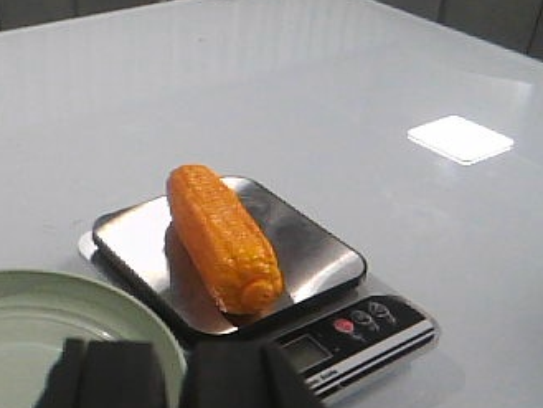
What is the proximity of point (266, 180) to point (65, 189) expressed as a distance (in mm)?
165

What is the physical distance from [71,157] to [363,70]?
0.365 m

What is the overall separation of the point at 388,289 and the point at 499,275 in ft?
0.352

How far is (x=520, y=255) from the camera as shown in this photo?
611 mm

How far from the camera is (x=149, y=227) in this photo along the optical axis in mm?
523

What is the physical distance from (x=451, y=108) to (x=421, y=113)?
3.4 cm

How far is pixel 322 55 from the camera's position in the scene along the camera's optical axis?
926 millimetres

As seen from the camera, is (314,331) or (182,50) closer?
(314,331)

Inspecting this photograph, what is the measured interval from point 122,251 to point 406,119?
38.6cm

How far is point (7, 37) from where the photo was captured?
89.6 cm

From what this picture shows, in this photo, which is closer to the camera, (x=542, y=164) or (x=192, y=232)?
(x=192, y=232)

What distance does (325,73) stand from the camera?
87.9cm

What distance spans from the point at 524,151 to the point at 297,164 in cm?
21.1

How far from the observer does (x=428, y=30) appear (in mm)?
1026

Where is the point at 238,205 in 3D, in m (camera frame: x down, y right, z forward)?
(0.001, -0.020, 0.488)

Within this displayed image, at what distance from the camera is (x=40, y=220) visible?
0.587 meters

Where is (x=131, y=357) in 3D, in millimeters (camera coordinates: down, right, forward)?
(20, -18, 103)

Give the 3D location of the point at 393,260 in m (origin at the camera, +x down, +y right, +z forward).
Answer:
(0.040, 0.086, 0.590)

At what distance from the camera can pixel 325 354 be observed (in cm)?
46.0

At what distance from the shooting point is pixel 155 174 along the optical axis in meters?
0.661

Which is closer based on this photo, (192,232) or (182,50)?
(192,232)

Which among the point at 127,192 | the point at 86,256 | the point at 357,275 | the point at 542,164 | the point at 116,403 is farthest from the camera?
the point at 542,164

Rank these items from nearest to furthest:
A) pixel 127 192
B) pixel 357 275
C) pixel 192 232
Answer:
pixel 192 232, pixel 357 275, pixel 127 192
